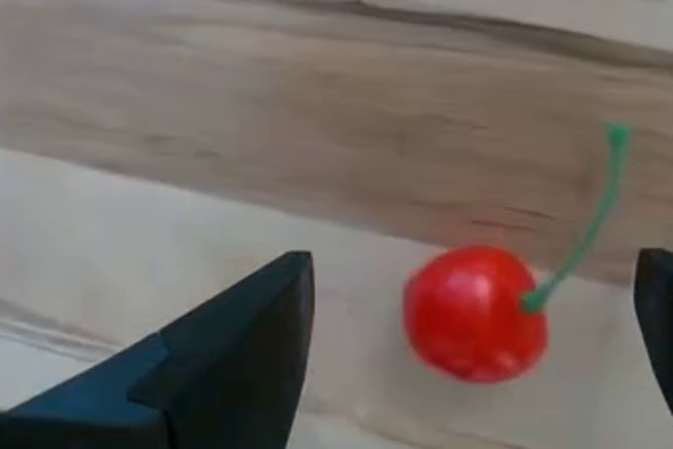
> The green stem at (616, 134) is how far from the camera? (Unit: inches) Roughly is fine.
Depth: 4 in.
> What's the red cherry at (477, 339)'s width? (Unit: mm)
My estimate is 26 mm.
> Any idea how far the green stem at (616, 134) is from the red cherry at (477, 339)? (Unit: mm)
Estimated: 43 mm.
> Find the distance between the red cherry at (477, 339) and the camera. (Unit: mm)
I'd say 115 mm.
